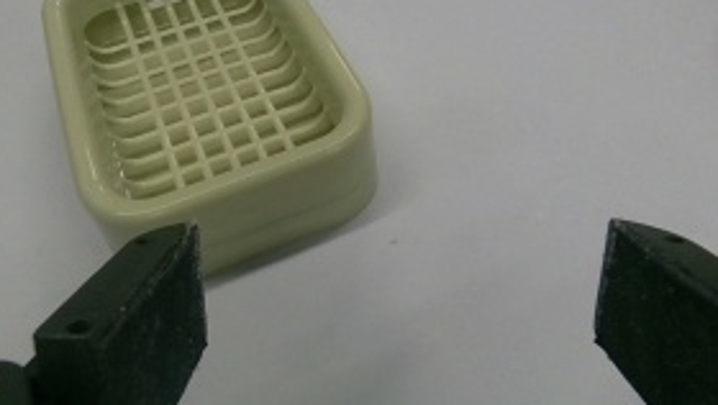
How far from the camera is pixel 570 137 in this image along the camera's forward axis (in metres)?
0.19

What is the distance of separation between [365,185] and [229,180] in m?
0.04

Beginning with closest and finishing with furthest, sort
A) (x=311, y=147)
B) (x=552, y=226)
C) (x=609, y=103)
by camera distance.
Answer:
(x=311, y=147) < (x=552, y=226) < (x=609, y=103)

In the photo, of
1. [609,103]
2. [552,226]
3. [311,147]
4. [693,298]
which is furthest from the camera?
[609,103]

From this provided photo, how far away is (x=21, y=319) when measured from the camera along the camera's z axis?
0.513 feet

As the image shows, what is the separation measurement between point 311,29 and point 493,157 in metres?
0.07

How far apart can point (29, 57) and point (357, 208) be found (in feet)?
0.51

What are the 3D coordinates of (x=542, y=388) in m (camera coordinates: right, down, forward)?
(0.047, 0.048, 0.142)

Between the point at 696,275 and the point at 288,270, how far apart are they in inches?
4.34

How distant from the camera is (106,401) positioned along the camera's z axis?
6.4 centimetres

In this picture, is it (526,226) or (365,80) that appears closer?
(526,226)

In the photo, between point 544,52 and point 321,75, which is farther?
point 544,52

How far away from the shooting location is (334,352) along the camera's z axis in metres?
0.15

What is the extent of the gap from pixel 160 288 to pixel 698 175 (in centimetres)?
17.3

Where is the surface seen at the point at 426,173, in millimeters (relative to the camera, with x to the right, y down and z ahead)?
(22, -10, 184)

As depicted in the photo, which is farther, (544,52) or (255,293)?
(544,52)

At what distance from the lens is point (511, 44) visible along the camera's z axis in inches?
8.66

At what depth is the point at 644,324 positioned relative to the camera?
3.36 inches

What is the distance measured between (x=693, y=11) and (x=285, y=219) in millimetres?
189

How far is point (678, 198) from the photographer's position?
17.6 cm

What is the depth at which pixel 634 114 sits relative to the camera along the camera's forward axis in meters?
0.20

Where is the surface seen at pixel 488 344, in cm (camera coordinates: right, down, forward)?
(3.5, 3.8, 15.0)

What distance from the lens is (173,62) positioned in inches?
7.66
